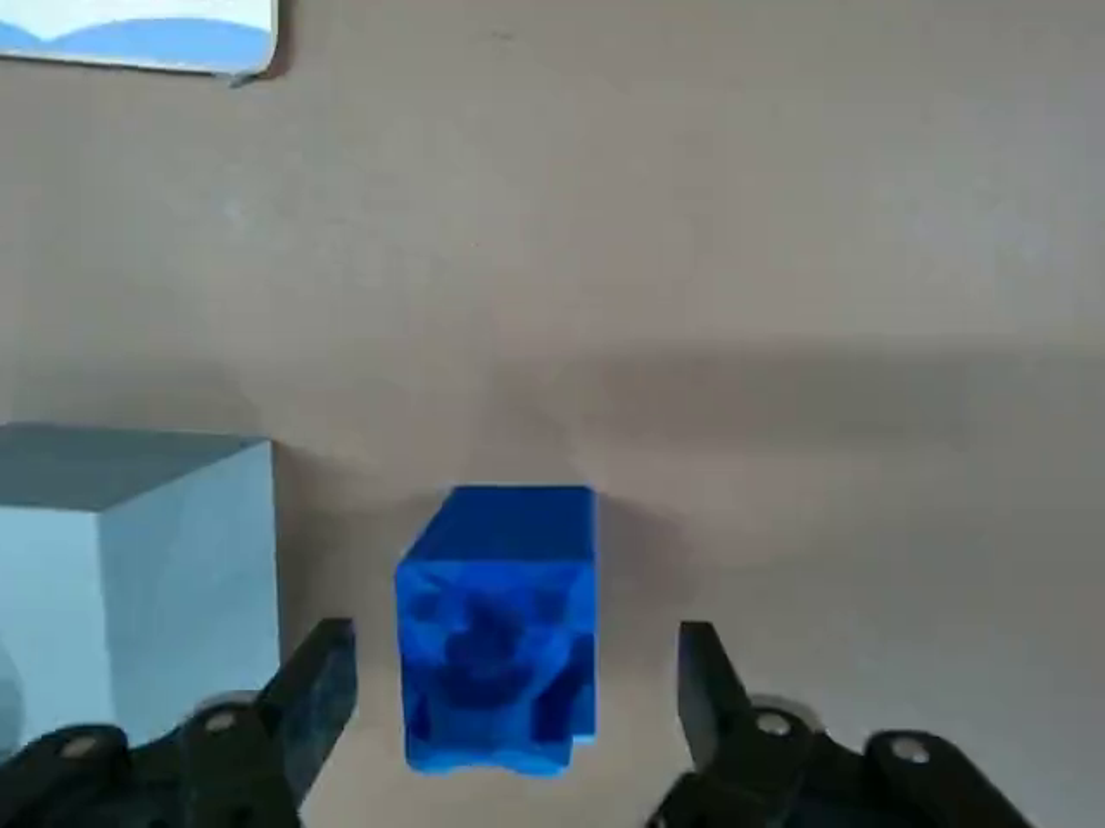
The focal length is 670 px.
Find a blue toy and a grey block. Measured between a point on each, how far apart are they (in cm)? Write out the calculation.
Blue toy: pixel (496, 625), depth ~ 14.4 cm
Grey block: pixel (140, 552), depth ~ 15.4 cm
Difference across the image ~ 8.4 cm
Depth difference = 15.4 - 14.4 = 1.0 cm
Distance = sqrt(difference across the image**2 + depth difference**2) = sqrt(8.4**2 + 1.0**2) = 8.5 cm
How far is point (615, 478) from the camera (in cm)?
21.2
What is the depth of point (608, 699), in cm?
22.4
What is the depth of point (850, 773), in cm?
9.7
